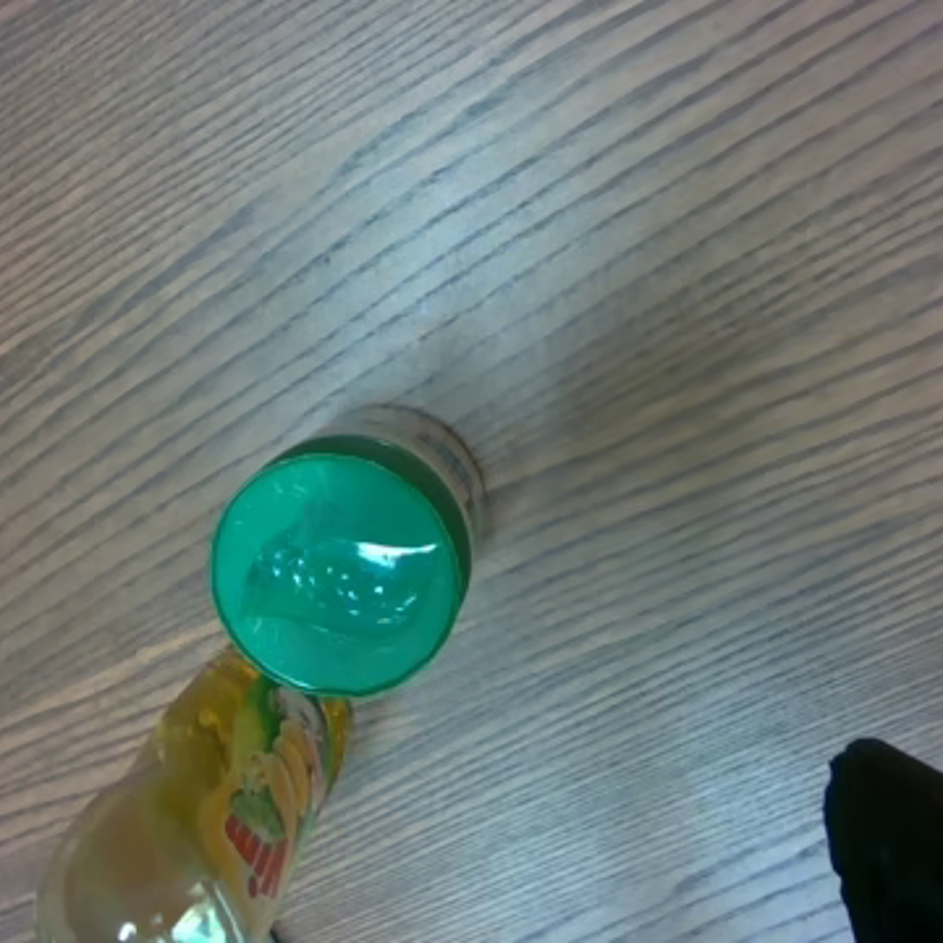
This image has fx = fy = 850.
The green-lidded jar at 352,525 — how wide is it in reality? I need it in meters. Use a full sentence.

The estimated width of the green-lidded jar at 352,525 is 0.063 m.

